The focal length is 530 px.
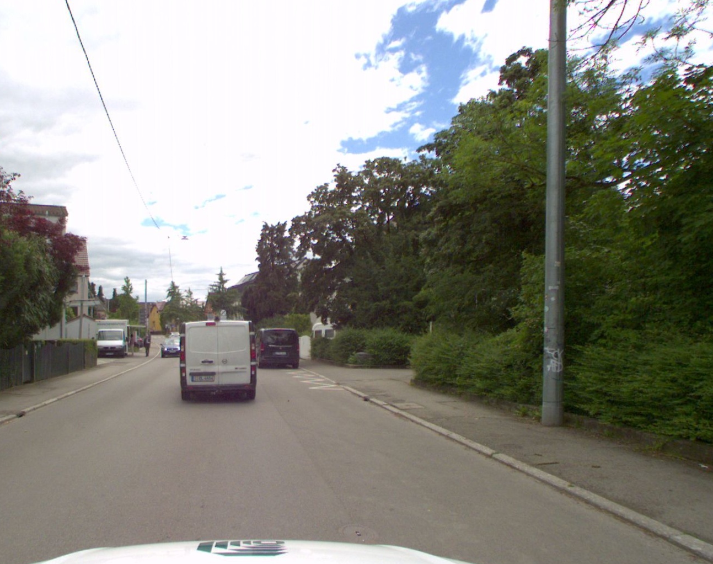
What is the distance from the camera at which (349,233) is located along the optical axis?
27.9m

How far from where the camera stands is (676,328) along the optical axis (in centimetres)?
875

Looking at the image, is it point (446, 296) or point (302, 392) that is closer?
point (302, 392)

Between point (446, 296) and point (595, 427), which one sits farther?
point (446, 296)

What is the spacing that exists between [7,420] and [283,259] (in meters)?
50.7

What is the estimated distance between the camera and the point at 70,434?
25.0 feet

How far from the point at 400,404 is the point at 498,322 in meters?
5.58

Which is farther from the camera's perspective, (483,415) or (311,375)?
(311,375)

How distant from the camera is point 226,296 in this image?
180ft

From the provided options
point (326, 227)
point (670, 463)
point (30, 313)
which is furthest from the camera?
point (326, 227)

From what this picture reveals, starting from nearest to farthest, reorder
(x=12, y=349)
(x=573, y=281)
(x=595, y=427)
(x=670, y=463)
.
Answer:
(x=670, y=463) < (x=595, y=427) < (x=573, y=281) < (x=12, y=349)

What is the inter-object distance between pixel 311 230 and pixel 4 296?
58.1ft

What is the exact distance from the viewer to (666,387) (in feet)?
25.3

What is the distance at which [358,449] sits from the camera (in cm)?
721

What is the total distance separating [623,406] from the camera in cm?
867

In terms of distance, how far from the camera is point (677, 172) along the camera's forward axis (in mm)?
8106

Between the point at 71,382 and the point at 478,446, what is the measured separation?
13.6 m

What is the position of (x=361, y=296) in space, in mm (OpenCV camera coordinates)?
(12, 796, 28792)

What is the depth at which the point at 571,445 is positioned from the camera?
791cm

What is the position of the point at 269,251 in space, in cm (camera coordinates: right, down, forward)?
(-993, -337, 5927)

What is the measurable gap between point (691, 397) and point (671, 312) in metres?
2.60

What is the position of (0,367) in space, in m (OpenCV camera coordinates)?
(-10.11, 2.33, 13.29)

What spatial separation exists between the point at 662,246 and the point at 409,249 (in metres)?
19.5
